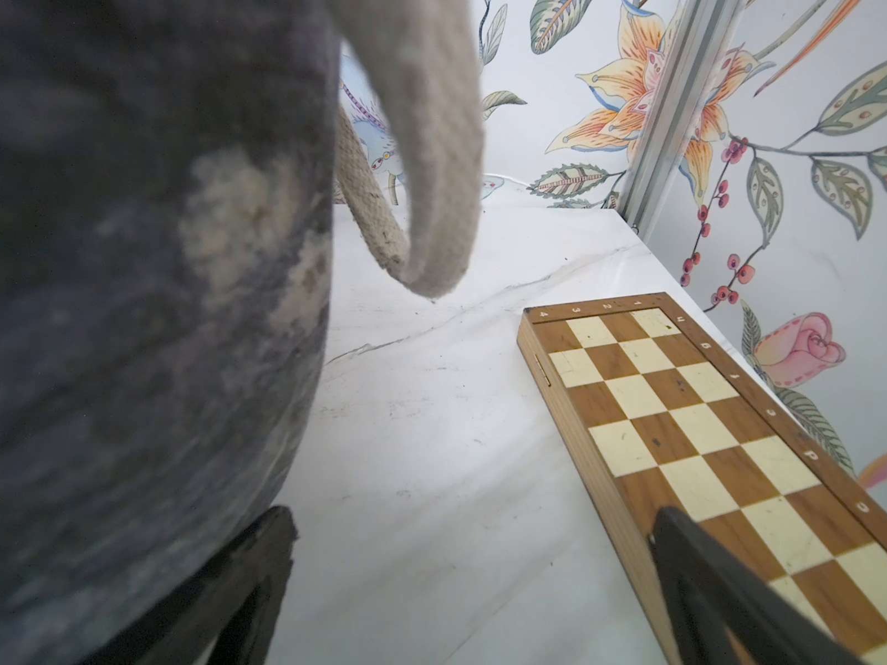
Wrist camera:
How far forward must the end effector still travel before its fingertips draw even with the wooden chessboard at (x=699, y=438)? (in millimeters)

89

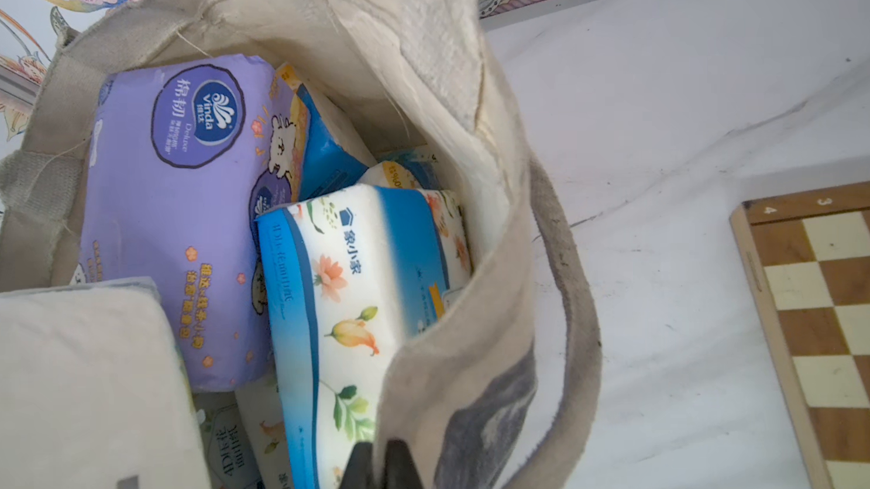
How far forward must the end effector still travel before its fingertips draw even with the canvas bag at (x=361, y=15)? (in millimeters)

98

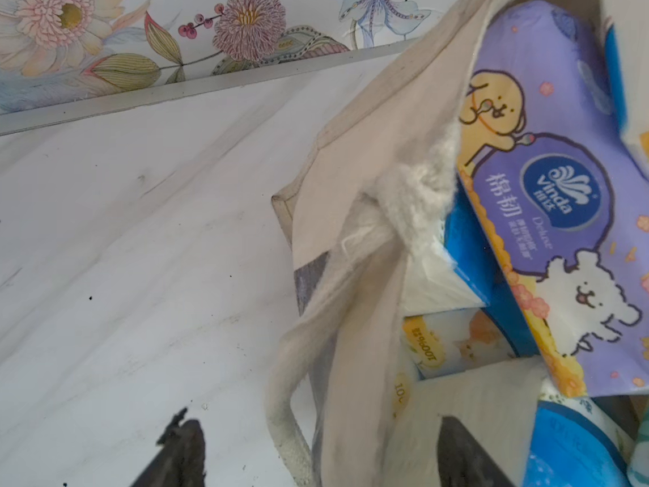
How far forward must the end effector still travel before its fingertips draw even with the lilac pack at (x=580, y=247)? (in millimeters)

52

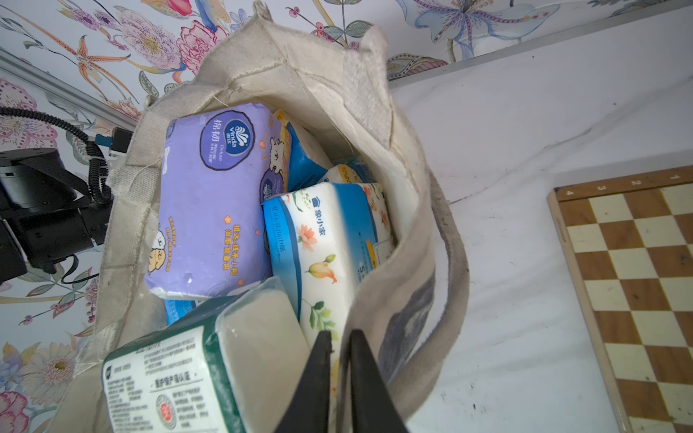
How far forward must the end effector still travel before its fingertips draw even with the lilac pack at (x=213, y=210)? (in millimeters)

86

